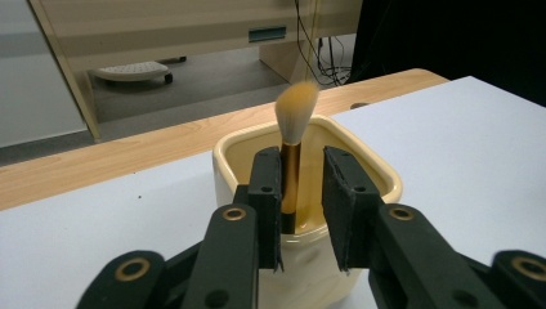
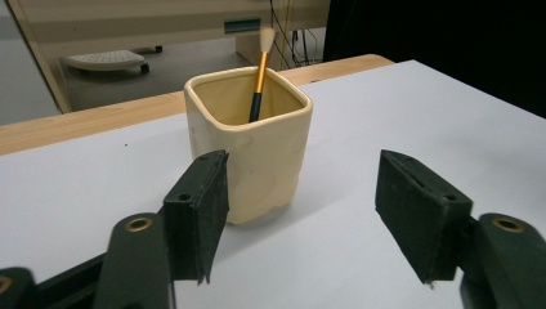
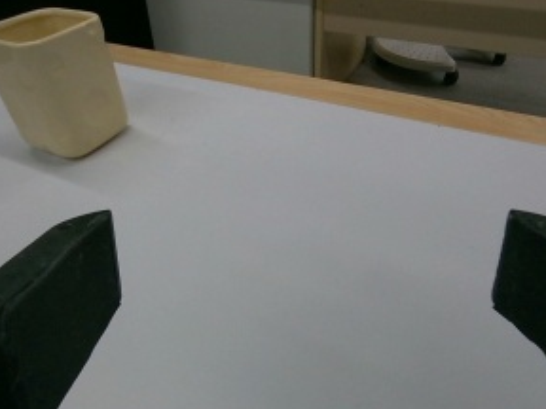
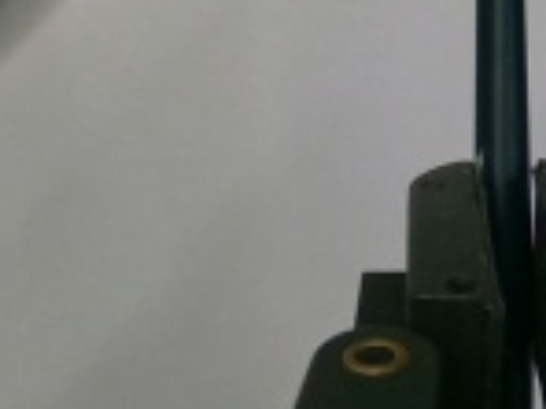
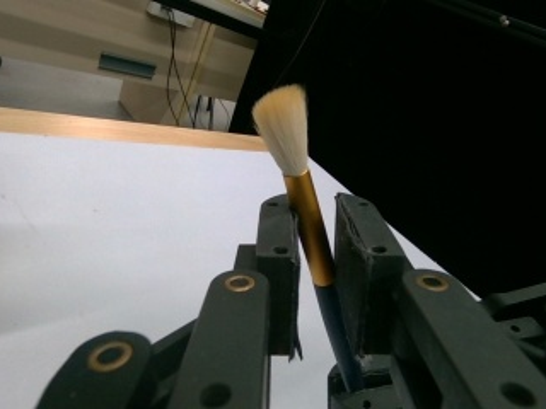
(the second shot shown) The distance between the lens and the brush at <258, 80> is 0.24 metres.
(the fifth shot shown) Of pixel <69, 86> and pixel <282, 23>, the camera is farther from pixel <69, 86>.
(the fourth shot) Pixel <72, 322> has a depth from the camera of 0.20 metres.
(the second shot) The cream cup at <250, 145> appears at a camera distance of 0.19 metres.
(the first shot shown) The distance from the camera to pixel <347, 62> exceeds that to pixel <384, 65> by 0.40 metres.
